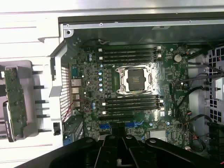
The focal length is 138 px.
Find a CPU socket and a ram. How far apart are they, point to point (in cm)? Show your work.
CPU socket: at (135, 78), depth ≈ 36.2 cm
Ram: at (133, 101), depth ≈ 36.5 cm
Gap across the image ≈ 5.9 cm
Depth gap = 36.5 - 36.2 = 0.3 cm
Total distance = √(gap across the image² + depth gap²) = √(5.9² + 0.3²) = 5.9 cm
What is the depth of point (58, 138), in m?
0.212
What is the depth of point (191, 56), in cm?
36.9
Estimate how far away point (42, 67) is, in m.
0.375
